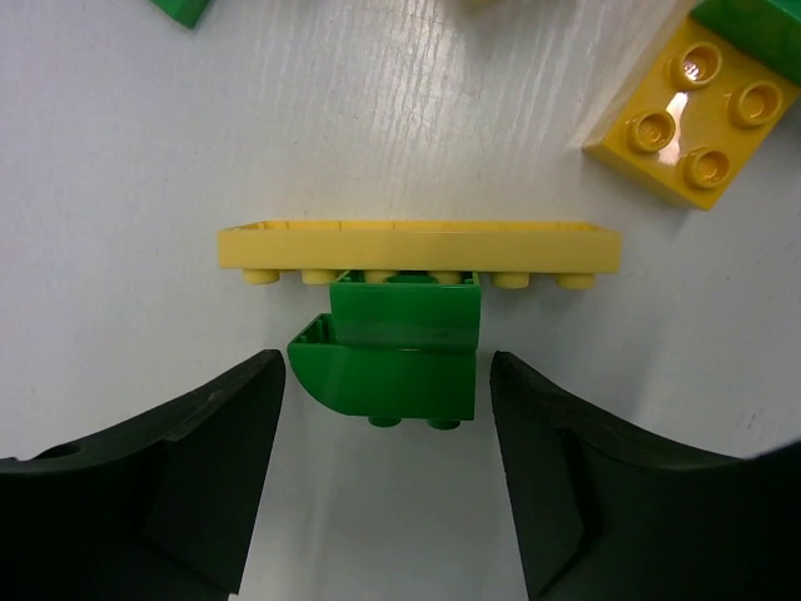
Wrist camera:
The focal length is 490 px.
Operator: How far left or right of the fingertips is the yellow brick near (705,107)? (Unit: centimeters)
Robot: right 7.5 centimeters
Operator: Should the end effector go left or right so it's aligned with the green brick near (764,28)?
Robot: right
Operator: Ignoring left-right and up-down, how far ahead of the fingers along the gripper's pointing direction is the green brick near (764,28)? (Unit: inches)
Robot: 0.9 inches
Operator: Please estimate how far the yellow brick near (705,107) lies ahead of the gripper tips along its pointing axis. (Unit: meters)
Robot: 0.023 meters
